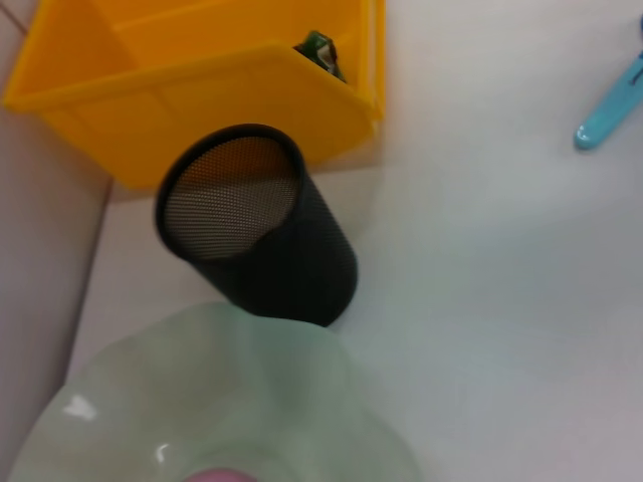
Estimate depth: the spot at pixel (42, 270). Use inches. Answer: 16.3
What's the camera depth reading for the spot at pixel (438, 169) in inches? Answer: 15.5
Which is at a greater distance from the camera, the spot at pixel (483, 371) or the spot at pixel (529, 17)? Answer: spot at pixel (529, 17)
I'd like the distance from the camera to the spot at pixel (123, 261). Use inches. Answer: 17.6
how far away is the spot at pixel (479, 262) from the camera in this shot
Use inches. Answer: 14.0
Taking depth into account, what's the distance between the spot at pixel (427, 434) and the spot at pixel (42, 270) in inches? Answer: 10.7
